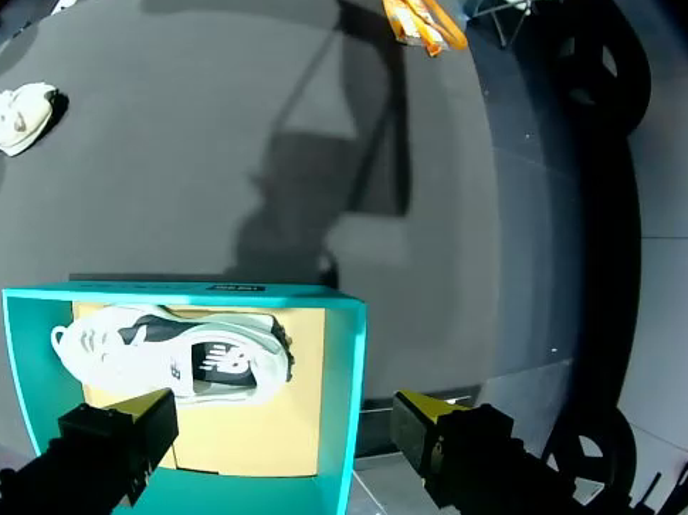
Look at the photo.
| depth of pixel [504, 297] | 0.460 metres. |
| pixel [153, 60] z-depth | 0.318 metres. |
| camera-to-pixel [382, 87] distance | 0.400 metres. |
